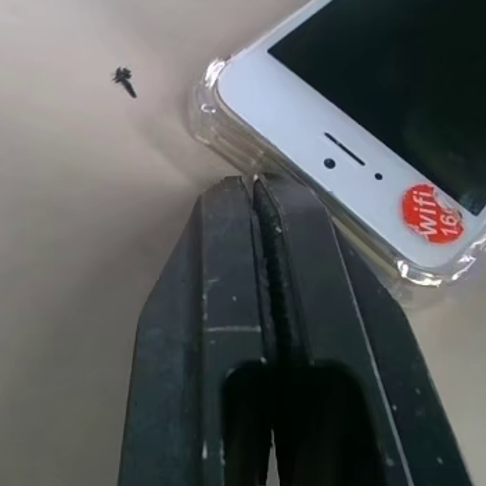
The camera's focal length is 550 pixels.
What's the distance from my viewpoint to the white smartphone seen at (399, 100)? 4.4 inches.
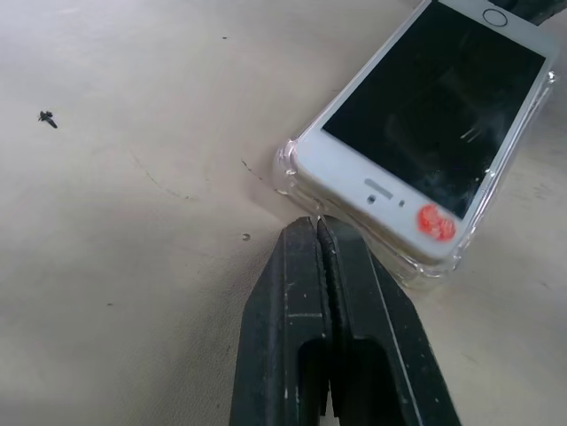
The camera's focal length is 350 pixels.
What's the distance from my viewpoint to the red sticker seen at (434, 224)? 4.0 inches.
